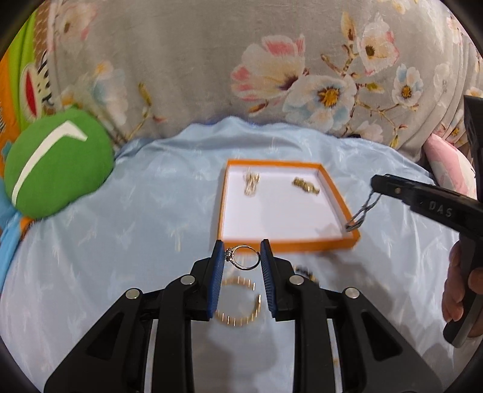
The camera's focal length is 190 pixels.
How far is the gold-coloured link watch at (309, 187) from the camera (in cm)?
38.0
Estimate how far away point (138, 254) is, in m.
0.228
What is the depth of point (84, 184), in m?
0.321
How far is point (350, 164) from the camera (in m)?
0.404
